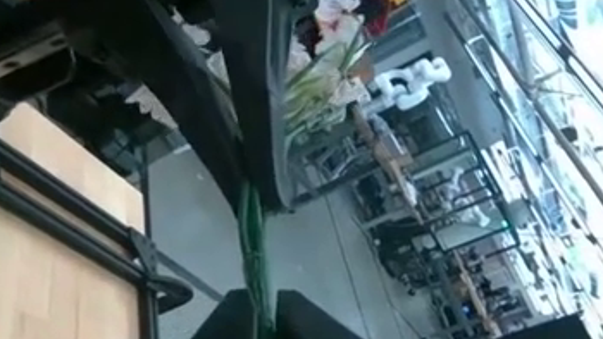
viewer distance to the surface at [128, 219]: 0.8 m
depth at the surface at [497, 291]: 5.0 m
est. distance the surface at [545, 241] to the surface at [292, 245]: 2.3 m
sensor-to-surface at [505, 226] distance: 5.2 m
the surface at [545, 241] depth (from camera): 5.2 m
